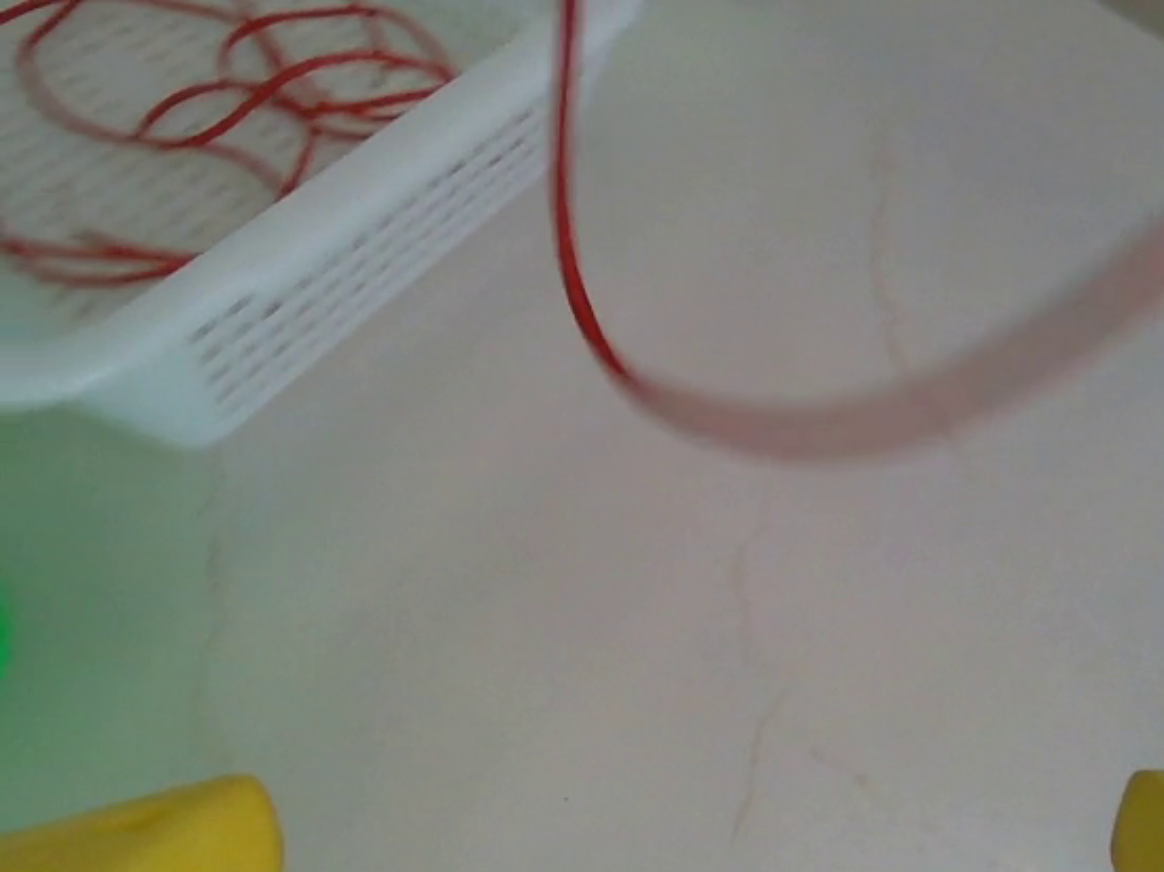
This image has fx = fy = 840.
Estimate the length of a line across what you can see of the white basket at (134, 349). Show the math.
Actual size ~ 15.4 cm
Edges: (30, 408), (552, 47)
Size in the image = sqrt((552 - 30)**2 + (408 - 47)**2) = 635 px
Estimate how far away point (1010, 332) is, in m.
0.348
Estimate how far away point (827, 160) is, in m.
0.372
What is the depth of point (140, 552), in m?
0.253
